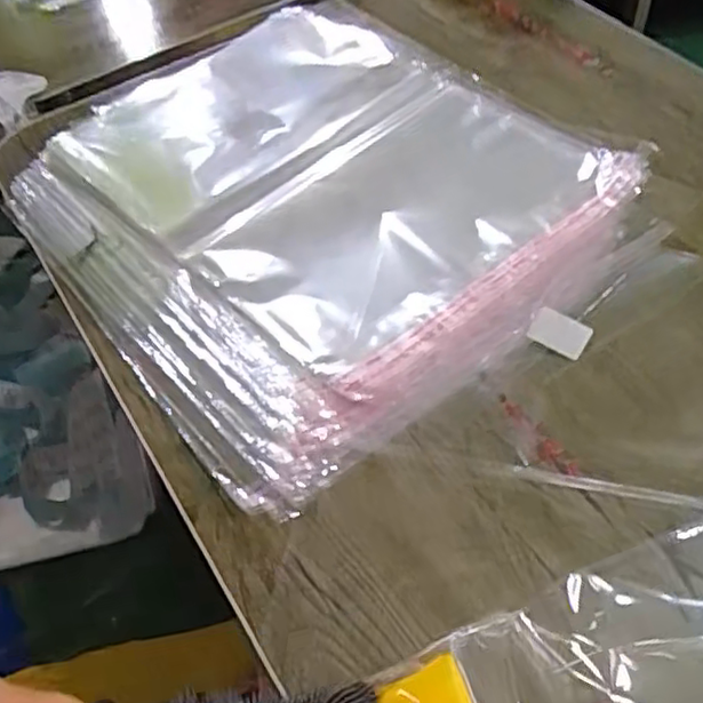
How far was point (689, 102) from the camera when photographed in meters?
0.68

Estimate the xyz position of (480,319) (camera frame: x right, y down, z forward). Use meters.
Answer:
(0.092, -0.021, 0.549)

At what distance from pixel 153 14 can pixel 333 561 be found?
2.484 feet

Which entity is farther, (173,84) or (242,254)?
(173,84)

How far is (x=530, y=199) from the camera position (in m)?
0.62

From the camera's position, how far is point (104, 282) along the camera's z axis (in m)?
0.62

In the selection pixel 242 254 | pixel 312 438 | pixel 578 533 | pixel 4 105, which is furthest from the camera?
pixel 4 105

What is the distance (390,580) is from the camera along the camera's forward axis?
1.415 feet

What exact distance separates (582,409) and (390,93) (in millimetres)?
379

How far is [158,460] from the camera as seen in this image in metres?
0.50

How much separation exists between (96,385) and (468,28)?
0.68m

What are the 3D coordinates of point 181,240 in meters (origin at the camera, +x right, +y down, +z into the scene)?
(-0.140, -0.088, 0.637)

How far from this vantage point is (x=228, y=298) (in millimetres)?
575

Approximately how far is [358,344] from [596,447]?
6.76 inches

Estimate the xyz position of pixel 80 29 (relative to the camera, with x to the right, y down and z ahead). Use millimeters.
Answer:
(-309, -362, 911)

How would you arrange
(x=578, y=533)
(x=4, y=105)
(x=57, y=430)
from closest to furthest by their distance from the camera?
1. (x=578, y=533)
2. (x=4, y=105)
3. (x=57, y=430)

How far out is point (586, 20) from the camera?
794 millimetres

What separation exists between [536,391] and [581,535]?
11.0 cm

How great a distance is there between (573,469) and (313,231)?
0.918ft

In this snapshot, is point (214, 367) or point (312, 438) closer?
point (312, 438)

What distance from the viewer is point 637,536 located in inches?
16.75

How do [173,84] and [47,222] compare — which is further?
[173,84]

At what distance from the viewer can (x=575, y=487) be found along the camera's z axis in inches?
18.05
